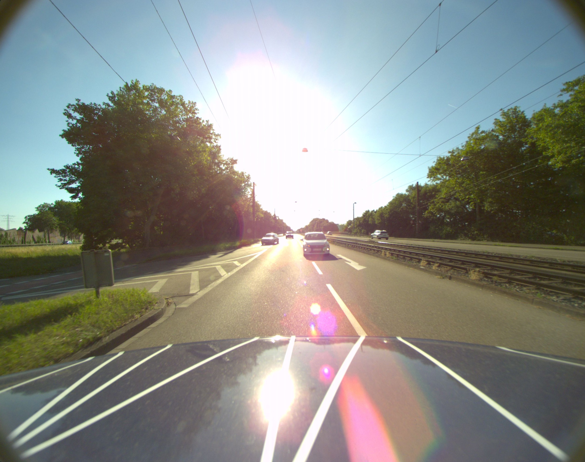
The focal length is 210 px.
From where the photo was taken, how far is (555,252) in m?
15.1

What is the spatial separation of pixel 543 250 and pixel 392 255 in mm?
15809

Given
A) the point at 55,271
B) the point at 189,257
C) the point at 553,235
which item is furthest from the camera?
the point at 553,235

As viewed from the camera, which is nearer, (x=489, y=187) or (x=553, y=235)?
(x=553, y=235)

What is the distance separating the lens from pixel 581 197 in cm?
1850

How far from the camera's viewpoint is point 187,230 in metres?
30.7

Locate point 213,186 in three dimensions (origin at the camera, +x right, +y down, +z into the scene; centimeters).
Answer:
(-1040, -610, 2677)

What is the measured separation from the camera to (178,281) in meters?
7.45

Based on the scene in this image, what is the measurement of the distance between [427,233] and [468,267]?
116ft

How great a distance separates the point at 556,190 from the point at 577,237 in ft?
15.7

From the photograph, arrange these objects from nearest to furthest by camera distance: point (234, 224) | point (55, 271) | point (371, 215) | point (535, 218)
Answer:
1. point (55, 271)
2. point (535, 218)
3. point (234, 224)
4. point (371, 215)

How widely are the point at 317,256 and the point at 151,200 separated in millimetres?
18690

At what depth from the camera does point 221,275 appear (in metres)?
8.36

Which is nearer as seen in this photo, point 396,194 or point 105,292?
point 105,292

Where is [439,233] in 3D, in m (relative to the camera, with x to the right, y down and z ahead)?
(25.54, 0.03, 35.88)

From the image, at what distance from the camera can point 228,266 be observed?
35.4 ft

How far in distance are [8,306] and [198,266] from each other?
6.25 m

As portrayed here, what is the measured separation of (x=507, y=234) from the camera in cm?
2493

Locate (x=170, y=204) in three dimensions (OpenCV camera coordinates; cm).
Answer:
(-1485, -346, 2479)

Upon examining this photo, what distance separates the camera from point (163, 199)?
23425 mm

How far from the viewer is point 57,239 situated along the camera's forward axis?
7672 centimetres

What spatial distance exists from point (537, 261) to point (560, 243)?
17880mm

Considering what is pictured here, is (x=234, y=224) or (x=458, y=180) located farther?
(x=234, y=224)
